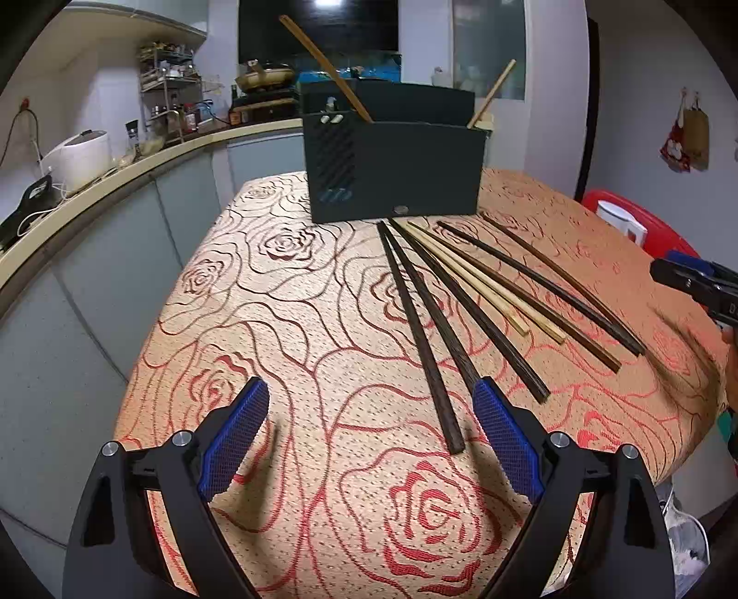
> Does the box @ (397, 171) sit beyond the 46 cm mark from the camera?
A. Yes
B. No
B. No
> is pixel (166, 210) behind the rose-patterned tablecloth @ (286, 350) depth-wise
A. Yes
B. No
A. Yes
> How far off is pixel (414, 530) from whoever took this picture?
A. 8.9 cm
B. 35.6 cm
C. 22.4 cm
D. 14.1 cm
A. 8.9 cm
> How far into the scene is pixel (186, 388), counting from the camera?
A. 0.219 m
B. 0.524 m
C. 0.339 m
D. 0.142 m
D. 0.142 m
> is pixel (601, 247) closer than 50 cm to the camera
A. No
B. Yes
B. Yes
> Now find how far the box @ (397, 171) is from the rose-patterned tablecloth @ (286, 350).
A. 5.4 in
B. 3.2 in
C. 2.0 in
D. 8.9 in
D. 8.9 in
